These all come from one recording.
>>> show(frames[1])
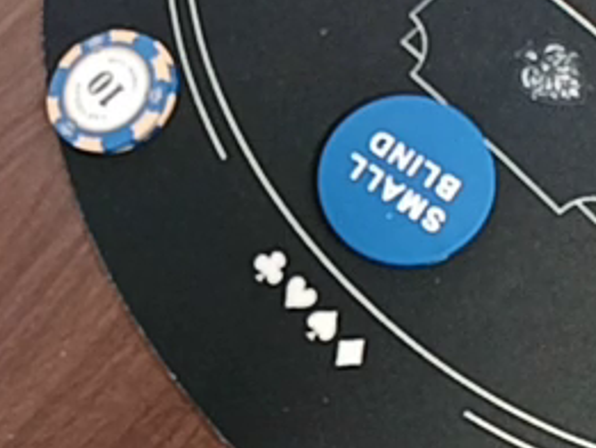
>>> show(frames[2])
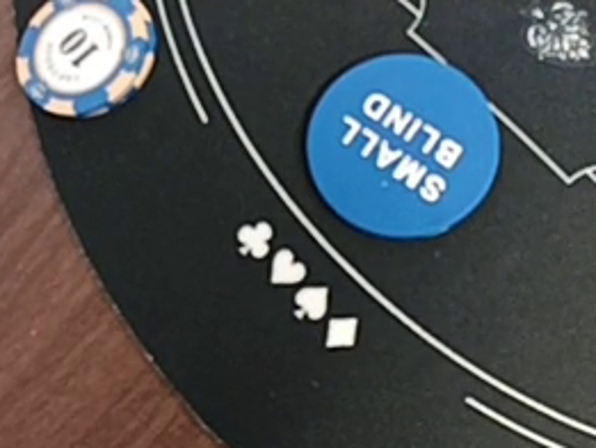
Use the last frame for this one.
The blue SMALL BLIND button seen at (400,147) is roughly 5.0 cm across.
